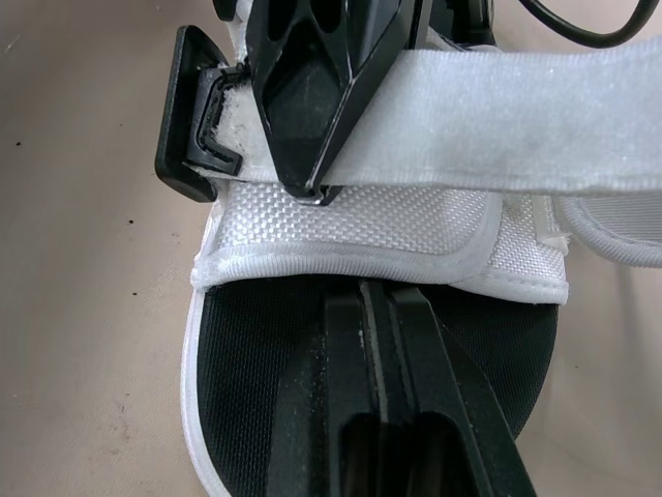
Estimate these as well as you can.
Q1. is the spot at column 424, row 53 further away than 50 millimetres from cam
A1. Yep.

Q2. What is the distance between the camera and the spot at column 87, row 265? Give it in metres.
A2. Close to 0.114 metres.

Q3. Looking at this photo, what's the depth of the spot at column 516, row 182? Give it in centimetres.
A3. Roughly 6.1 centimetres from the viewpoint.

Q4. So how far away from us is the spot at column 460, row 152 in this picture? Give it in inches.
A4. I'd estimate 2.4 inches.

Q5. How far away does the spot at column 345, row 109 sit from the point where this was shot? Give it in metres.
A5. It's about 0.061 metres away.

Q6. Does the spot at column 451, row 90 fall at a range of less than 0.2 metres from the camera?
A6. Yep.

